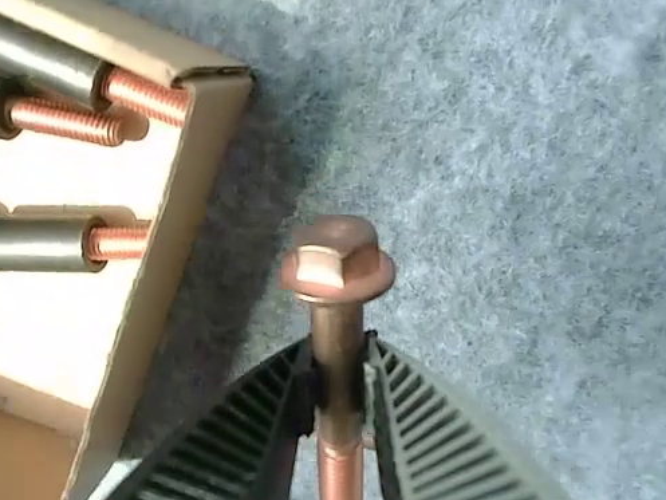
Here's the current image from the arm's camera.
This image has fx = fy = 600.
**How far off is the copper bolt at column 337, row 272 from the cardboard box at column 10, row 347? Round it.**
17 centimeters

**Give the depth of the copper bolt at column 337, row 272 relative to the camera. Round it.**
11 centimeters

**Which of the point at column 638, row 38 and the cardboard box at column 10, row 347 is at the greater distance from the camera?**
the cardboard box at column 10, row 347

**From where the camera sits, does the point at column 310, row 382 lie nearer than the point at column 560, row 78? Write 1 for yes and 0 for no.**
1

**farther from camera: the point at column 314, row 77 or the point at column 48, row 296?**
the point at column 48, row 296

